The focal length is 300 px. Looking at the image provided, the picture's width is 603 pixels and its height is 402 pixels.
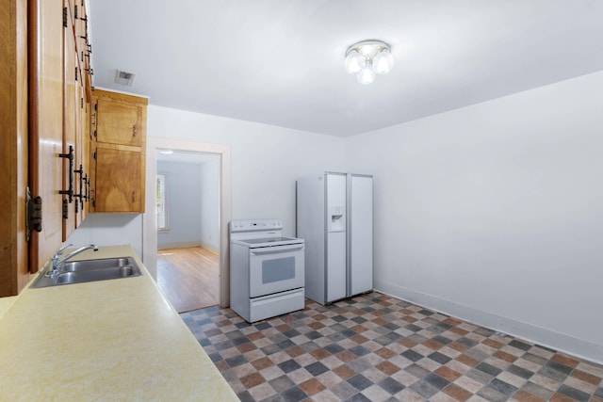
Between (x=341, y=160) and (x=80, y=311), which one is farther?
(x=341, y=160)

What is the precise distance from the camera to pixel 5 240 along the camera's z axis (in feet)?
1.46

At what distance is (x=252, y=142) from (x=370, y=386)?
9.44ft

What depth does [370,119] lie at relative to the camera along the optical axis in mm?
3617

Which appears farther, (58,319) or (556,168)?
(556,168)

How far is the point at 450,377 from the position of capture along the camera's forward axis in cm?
215

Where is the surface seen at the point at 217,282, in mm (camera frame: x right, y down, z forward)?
(-1284, 1248, 4523)

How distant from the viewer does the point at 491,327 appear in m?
2.93

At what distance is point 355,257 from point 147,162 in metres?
2.68

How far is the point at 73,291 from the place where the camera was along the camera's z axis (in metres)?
1.62

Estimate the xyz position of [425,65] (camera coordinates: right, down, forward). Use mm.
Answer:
(903, -988, 2164)

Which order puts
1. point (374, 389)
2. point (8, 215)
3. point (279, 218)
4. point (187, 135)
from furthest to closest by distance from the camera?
point (279, 218) > point (187, 135) > point (374, 389) > point (8, 215)

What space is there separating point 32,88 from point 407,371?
2.58 metres

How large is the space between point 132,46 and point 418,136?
3.04 m

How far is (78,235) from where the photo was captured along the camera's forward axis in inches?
108

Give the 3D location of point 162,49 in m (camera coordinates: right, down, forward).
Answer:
(-0.92, -1.00, 1.97)

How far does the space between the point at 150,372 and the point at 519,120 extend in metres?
3.34

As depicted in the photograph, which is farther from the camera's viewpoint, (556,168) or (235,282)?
(235,282)

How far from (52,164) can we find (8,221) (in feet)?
0.81

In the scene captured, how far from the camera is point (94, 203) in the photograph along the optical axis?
2.54 meters

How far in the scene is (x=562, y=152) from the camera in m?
2.51

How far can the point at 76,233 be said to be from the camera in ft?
8.95

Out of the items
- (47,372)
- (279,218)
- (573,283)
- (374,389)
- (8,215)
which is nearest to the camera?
(8,215)
